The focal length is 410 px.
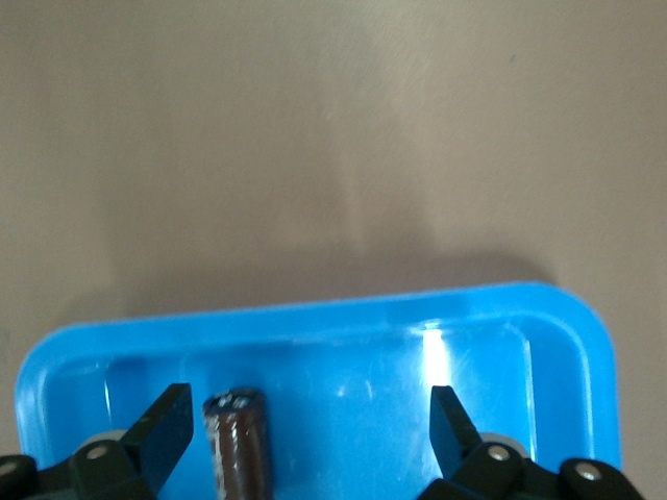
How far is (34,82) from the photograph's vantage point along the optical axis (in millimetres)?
201

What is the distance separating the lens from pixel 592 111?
187mm

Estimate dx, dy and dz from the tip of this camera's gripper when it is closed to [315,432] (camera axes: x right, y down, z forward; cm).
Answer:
(-0.1, 2.9, 4.1)

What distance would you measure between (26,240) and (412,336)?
204 millimetres

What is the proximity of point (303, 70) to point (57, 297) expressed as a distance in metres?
0.171

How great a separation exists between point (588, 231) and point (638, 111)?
0.059 m

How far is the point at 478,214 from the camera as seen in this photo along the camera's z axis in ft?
0.635

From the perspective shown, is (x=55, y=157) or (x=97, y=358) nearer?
(x=97, y=358)

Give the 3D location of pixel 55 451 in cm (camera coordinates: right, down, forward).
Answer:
(-13.1, 9.2, 18.6)

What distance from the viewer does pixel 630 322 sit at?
0.193 metres

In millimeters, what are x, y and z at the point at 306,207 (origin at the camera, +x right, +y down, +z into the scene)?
(-15, -23, 198)

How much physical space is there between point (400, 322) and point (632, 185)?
130 millimetres

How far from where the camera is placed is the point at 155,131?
0.655ft

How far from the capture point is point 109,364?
205 mm

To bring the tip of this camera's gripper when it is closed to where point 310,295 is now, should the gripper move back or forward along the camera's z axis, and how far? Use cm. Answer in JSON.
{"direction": "forward", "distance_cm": 3.7}

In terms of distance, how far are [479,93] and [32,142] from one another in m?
0.223

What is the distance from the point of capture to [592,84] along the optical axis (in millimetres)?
186

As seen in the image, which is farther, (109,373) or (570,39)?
(109,373)

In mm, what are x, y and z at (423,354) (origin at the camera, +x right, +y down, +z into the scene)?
(43, 49, 199)

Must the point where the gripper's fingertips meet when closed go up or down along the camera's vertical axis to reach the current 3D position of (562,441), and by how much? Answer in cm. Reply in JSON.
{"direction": "down", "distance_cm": 2.3}

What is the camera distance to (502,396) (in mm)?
198

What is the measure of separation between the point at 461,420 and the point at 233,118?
164 mm

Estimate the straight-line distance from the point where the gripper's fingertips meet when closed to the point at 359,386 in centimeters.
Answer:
4.3

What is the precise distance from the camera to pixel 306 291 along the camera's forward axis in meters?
0.201
